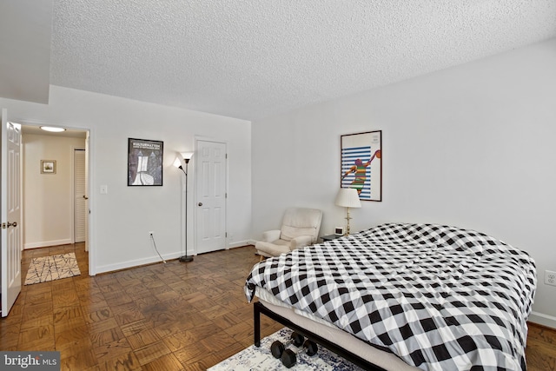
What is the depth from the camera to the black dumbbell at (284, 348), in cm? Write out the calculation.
Edge pixels: (270, 347), (305, 347)
Real span across the view ≈ 26.3 cm
Span in the image = 305 - 270 = 35 px
Focal length ≈ 280 px
Depth = focal length * real span / span in the image = 280 * 26.3 / 35 = 210.4 cm
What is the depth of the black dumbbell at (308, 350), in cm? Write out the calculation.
Edge pixels: (280, 361), (316, 343)
Real span across the view ≈ 28.1 cm
Span in the image = sqrt((316 - 280)^2 + (361 - 343)^2) = 40 px
Depth = focal length * real span / span in the image = 280 * 28.1 / 40 = 196.7 cm
